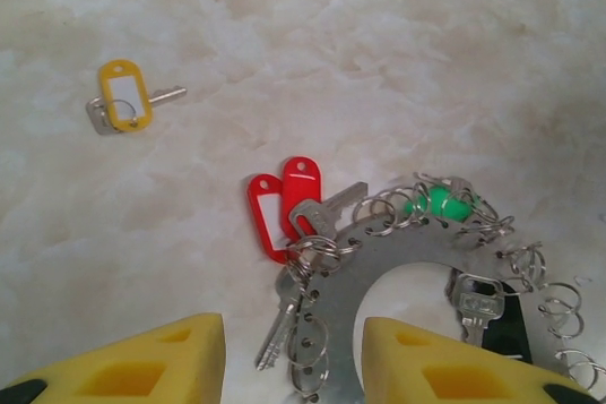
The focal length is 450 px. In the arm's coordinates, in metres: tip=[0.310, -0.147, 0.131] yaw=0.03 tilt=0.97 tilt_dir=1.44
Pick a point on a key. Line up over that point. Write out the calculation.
Key: pixel (477, 295)
Spot straight below the gripper: (233, 375)
Error right in the picture ≈ 0.124 m
Error up in the picture ≈ 0.039 m
Picture right, in the arm's axes = (cos(yaw), sin(yaw)) = (cos(0.03), sin(0.03)) = (1.000, 0.030)
Picture up, in the arm's axes = (-sin(yaw), cos(yaw)) = (-0.030, 1.000)
Move = error right · picture right + error up · picture up = 0.124 · (1.000, 0.030) + 0.039 · (-0.030, 1.000) = (0.123, 0.043) m
Goal = tip + move = (0.310, -0.147) + (0.123, 0.043) = (0.433, -0.104) m
Length of the move = √(0.123² + 0.043²) = 0.130 m
Lined up before the move (within 0.02 m)? 0.130 ≥ 0.02, so no
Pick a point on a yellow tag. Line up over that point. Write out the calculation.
Yellow tag: pixel (129, 108)
Spot straight below the gripper: (233, 375)
Error right in the picture ≈ -0.065 m
Error up in the picture ≈ 0.129 m
Picture right, in the arm's axes = (cos(yaw), sin(yaw)) = (cos(0.03), sin(0.03)) = (1.000, 0.030)
Picture up, in the arm's axes = (-sin(yaw), cos(yaw)) = (-0.030, 1.000)
Move = error right · picture right + error up · picture up = -0.065 · (1.000, 0.030) + 0.129 · (-0.030, 1.000) = (-0.069, 0.127) m
Goal = tip + move = (0.310, -0.147) + (-0.069, 0.127) = (0.241, -0.020) m
Length of the move = √((-0.069)² + 0.127²) = 0.145 m
Lined up before the move (within 0.02 m)? 0.145 ≥ 0.02, so no
